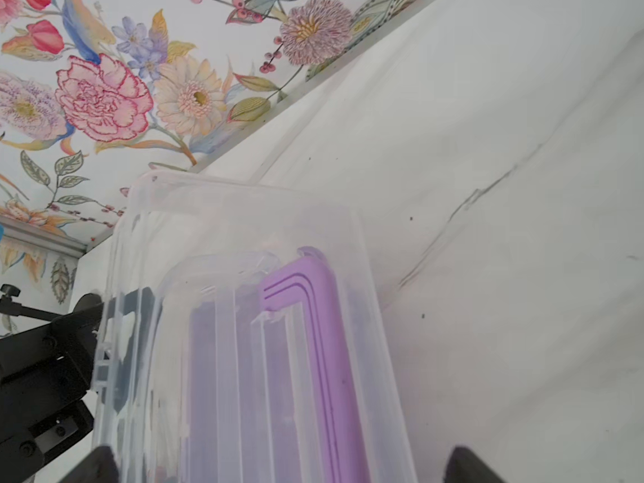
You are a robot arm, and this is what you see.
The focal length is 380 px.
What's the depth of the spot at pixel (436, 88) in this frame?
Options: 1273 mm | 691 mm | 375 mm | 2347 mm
375 mm
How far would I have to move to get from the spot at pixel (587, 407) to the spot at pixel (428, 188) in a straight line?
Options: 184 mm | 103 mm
184 mm
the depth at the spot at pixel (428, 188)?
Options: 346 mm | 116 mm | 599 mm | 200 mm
346 mm
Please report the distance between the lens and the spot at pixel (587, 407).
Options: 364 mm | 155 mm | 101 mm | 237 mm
237 mm
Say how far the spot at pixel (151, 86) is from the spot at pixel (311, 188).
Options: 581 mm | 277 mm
277 mm
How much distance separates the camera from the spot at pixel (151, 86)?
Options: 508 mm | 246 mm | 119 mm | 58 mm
508 mm
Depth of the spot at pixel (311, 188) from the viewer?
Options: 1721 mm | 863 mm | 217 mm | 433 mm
433 mm
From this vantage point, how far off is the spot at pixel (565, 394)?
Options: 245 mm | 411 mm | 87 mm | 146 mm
245 mm
